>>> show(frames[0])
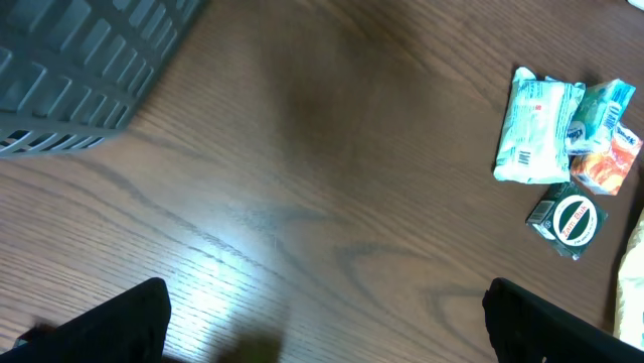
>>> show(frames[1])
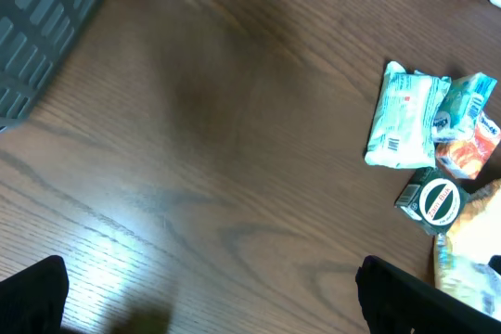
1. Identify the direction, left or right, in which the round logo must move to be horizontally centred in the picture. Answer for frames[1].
left
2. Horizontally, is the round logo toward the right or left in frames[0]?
right
